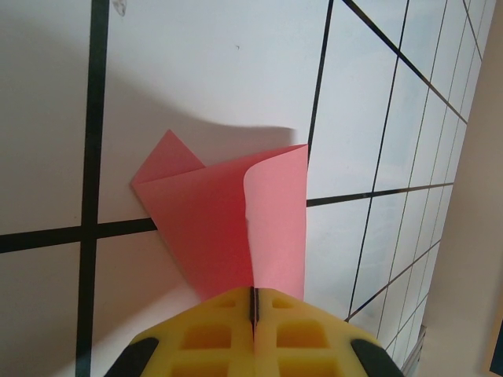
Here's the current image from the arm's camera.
fingertip-to-paper @ (x=229, y=219) lateral offset - left by 0.3 in
the paper @ (x=229, y=219) vert. offset from the gripper's centerline, wrist cam - up by 0.5 in
